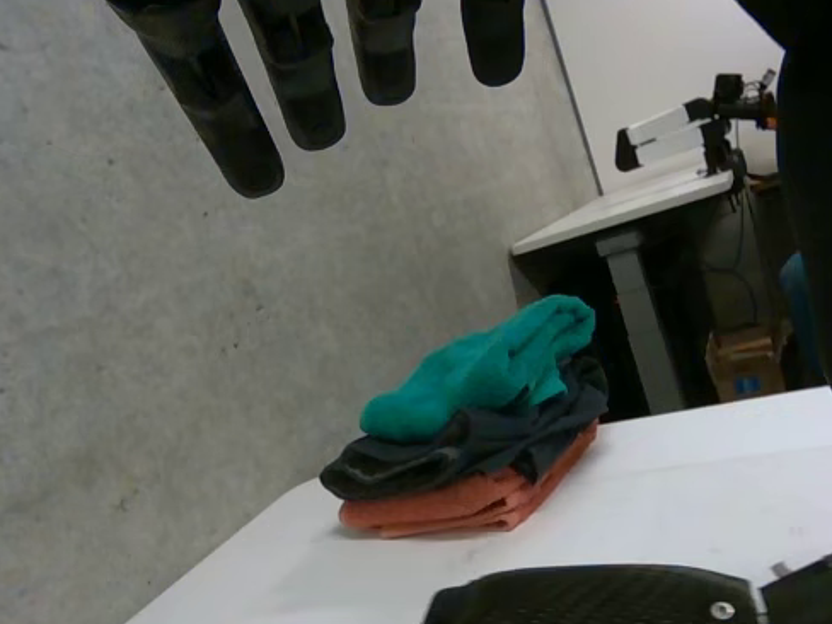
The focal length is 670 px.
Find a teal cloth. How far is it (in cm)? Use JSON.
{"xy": [505, 365], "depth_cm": 55.6}
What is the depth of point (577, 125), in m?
2.660
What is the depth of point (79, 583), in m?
0.650
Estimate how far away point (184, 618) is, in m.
0.643
